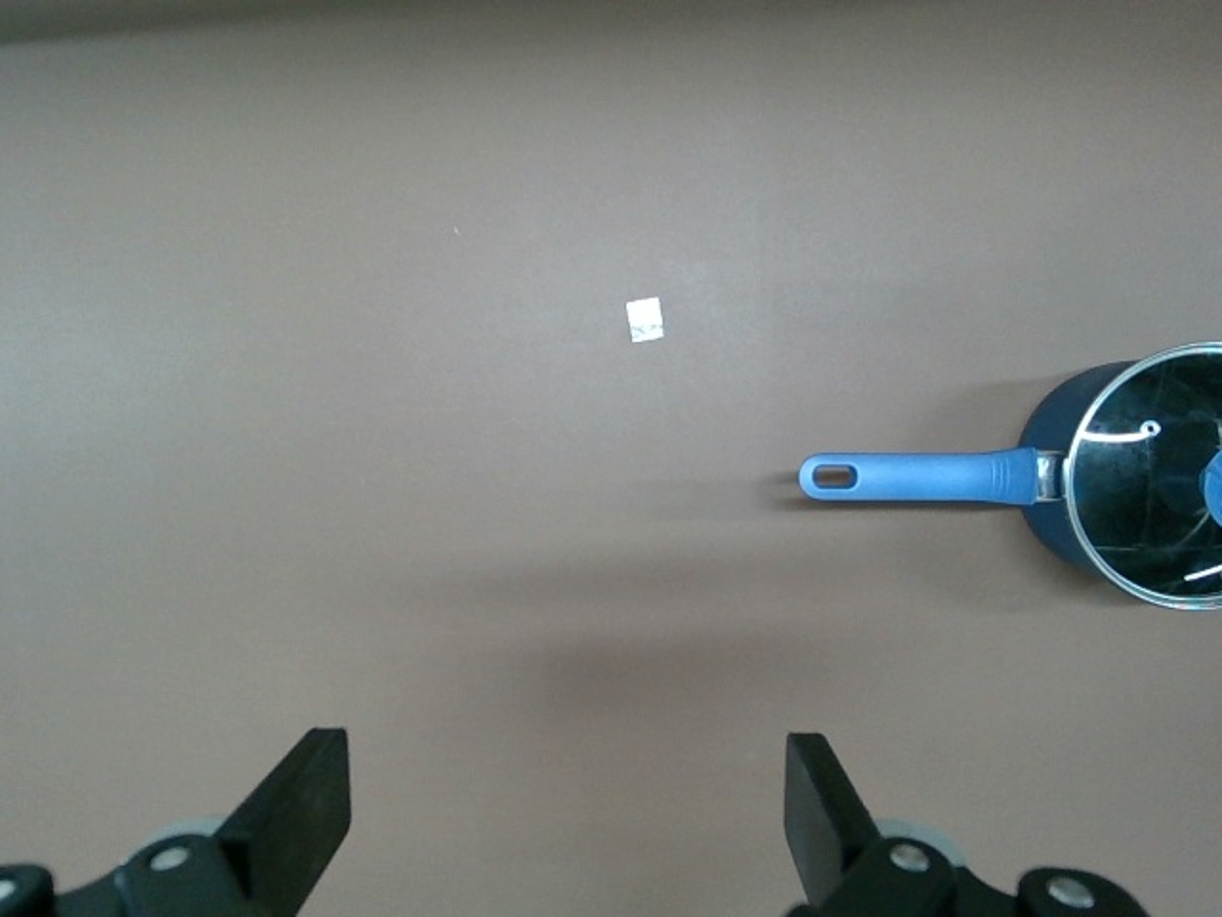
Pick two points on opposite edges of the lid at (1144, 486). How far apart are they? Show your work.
True span ≈ 15.3 cm
Opposite edges: (1144, 362), (1144, 597)
Apparent span = 597 - 362 = 235 px
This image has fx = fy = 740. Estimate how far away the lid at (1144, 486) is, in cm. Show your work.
Distance = focal length · true span / apparent span = 740 · 15.3 / 235 = 48.2 cm
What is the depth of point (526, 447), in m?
0.573
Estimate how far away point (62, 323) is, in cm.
58.9
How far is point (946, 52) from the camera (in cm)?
53.6
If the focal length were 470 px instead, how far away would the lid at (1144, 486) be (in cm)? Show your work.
Distance = focal length · true span / apparent span = 470 · 15.3 / 235 = 30.6 cm
